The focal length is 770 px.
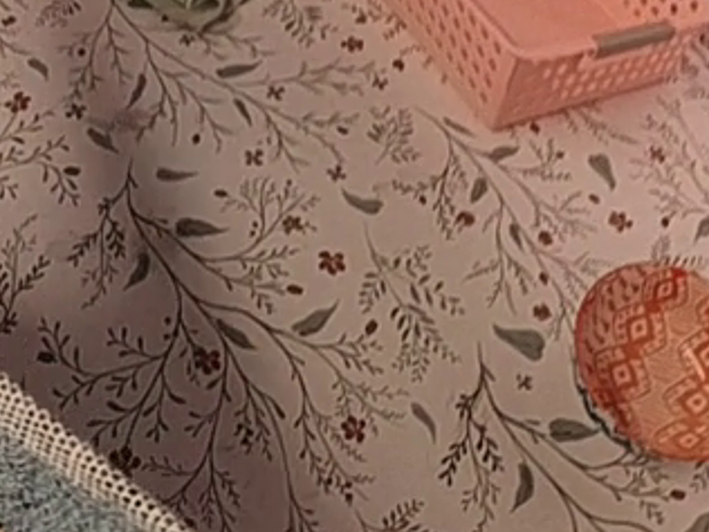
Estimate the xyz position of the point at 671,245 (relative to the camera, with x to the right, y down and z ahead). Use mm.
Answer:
(216, -15, 491)

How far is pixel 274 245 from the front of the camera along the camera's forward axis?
1.493 ft

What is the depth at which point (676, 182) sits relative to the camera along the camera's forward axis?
0.524 meters

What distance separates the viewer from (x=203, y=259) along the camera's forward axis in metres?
0.445

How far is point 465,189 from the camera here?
49.5 centimetres

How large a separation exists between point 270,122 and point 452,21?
5.66 inches

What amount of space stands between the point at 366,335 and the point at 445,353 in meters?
0.046

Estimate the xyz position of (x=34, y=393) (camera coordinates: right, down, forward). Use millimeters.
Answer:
(-174, 68, 387)

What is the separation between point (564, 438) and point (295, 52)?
33.2 centimetres

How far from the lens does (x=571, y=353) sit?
438 millimetres

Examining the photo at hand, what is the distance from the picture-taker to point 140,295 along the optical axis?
1.401ft

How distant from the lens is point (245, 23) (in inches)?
22.20

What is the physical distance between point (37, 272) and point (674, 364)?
15.02 inches

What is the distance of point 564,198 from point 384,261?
0.137 meters

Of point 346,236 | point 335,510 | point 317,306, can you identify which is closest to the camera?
point 335,510

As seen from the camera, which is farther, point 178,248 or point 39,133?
point 39,133

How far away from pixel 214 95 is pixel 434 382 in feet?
0.825

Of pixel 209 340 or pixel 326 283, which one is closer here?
pixel 209 340

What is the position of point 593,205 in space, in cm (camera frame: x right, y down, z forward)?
(16.2, -4.2, 50.2)

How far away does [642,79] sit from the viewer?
565 millimetres

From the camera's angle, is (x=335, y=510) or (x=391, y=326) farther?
(x=391, y=326)

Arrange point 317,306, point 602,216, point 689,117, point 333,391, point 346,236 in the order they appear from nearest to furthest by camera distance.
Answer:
point 333,391
point 317,306
point 346,236
point 602,216
point 689,117

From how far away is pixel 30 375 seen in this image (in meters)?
0.391
